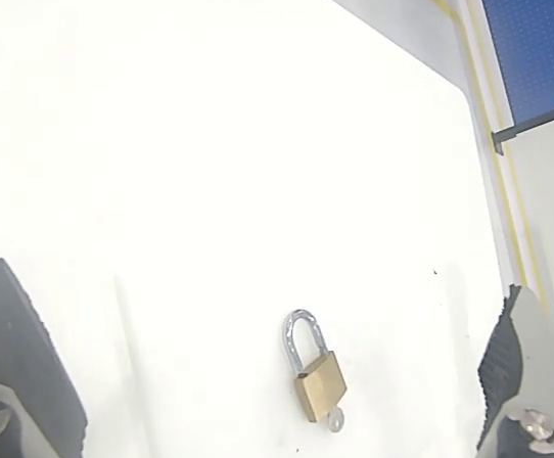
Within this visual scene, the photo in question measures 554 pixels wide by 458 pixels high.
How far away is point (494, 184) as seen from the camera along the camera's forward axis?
304.7 centimetres

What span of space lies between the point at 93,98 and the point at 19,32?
1.84 inches

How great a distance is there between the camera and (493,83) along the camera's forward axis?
126.03 inches

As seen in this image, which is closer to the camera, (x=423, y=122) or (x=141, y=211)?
(x=141, y=211)

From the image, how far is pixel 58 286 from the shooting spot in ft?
0.777

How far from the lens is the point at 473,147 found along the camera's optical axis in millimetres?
754

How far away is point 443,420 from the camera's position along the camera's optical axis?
1.609ft

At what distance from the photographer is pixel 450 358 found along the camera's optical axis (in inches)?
21.14

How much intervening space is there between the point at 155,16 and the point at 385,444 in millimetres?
373

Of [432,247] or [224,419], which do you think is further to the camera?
[432,247]

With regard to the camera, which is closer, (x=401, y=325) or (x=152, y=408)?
(x=152, y=408)

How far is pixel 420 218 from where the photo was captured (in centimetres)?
55.5

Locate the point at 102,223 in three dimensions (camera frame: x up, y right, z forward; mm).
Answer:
(3, -93, 264)

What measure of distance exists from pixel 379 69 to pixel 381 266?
237 millimetres

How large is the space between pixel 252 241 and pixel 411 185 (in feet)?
0.915

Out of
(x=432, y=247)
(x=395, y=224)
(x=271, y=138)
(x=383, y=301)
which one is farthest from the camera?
(x=432, y=247)

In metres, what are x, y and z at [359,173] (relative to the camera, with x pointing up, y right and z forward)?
(0.053, 0.079, 0.475)

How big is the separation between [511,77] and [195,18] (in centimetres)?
326.5

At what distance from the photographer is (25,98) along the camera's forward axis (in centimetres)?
25.1

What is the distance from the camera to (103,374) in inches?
9.49

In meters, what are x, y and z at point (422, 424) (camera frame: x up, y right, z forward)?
(-0.191, 0.142, 0.458)

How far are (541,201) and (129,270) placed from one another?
3.193 m

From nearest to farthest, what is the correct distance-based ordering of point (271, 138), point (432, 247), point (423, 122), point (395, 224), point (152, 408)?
1. point (152, 408)
2. point (271, 138)
3. point (395, 224)
4. point (432, 247)
5. point (423, 122)
